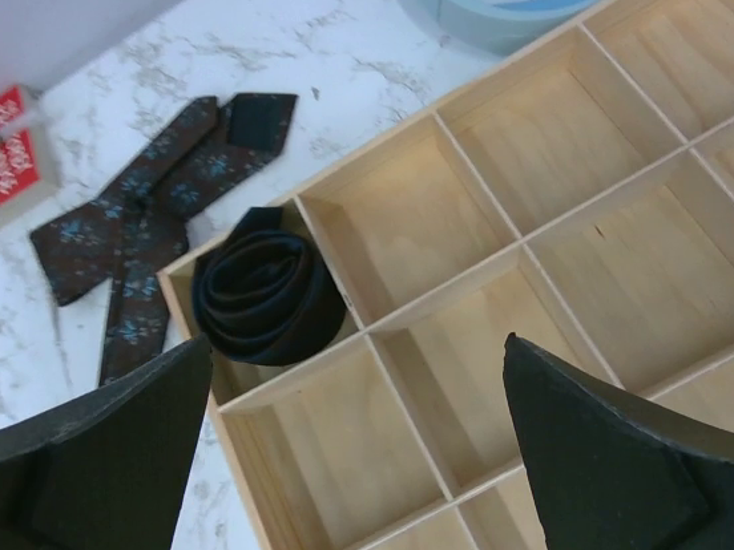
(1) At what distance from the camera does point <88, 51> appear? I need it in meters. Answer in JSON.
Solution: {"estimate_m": 0.506}
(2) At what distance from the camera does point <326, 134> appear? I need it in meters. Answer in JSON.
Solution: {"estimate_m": 0.420}
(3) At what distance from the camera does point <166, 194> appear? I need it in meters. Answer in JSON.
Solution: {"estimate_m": 0.435}
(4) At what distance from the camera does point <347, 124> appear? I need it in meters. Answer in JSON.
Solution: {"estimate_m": 0.418}
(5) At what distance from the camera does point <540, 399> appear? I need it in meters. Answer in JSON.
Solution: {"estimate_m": 0.119}
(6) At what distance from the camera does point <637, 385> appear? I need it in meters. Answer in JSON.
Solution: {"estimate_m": 0.314}
